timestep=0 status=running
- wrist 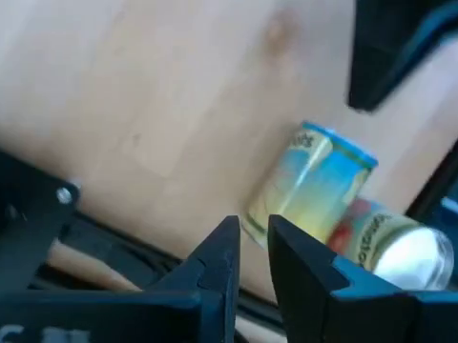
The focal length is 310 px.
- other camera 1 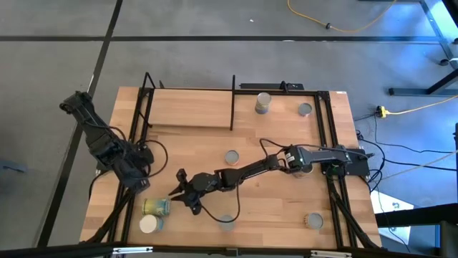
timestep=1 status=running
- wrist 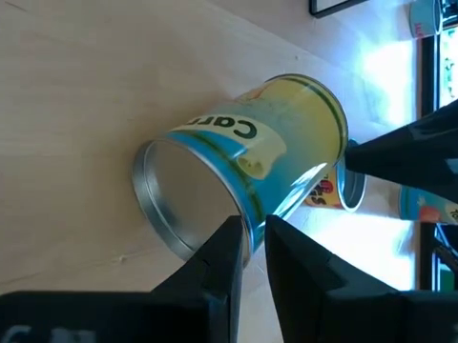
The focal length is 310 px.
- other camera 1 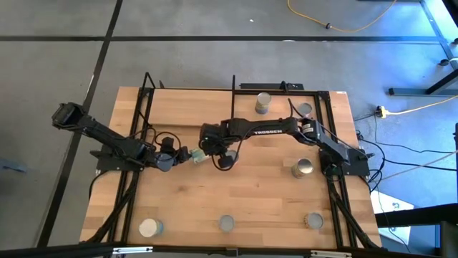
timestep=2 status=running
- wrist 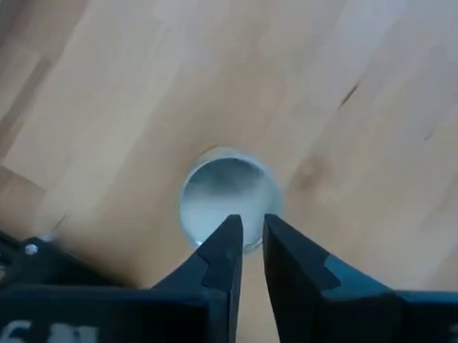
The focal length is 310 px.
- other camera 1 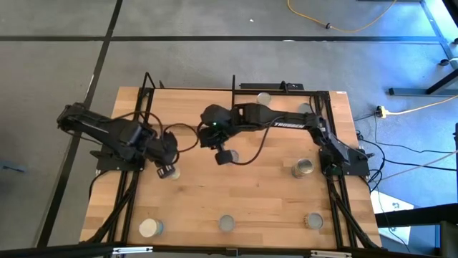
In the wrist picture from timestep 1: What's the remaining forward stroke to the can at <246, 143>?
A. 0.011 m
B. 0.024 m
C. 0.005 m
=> B
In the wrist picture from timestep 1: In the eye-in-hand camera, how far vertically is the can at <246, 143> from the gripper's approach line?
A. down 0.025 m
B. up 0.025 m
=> B
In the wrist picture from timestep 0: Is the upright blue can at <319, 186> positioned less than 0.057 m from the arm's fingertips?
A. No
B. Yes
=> A
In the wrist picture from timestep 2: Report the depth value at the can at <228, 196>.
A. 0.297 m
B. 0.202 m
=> B
